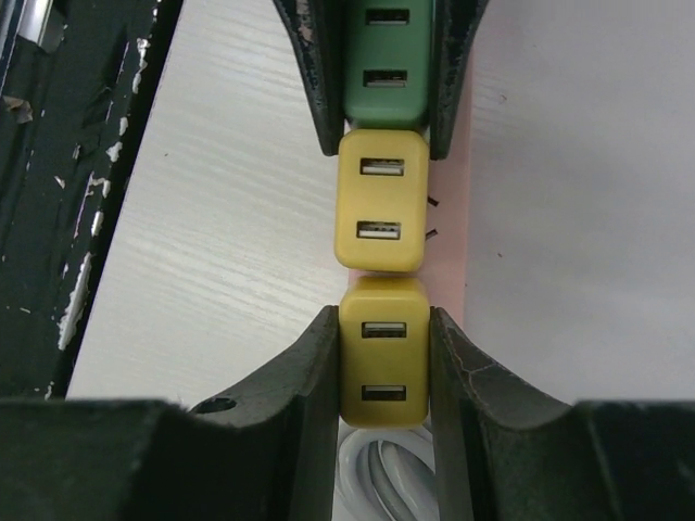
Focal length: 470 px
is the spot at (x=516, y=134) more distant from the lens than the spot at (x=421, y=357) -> Yes.
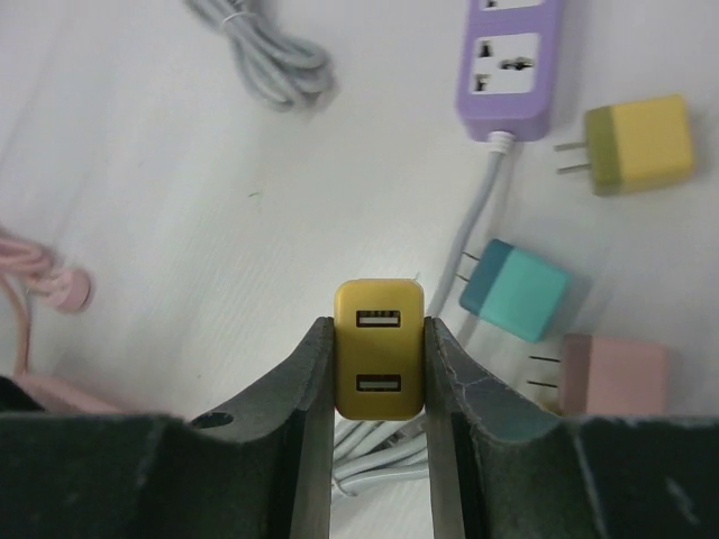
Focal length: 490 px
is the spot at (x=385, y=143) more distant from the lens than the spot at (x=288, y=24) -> No.
